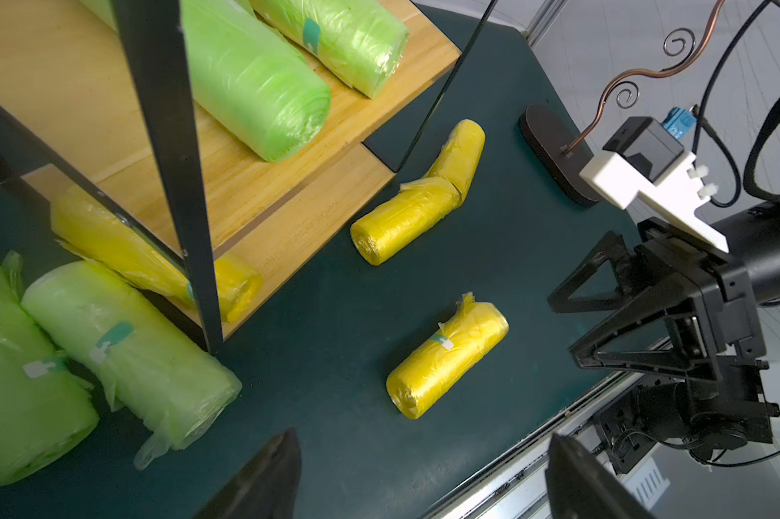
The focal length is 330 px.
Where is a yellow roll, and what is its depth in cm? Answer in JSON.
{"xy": [465, 339], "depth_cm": 34.0}
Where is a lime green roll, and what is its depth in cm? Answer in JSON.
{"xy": [157, 373], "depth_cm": 22.2}
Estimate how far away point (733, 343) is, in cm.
19.6
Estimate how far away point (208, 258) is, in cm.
14.8
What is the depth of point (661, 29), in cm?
63.3
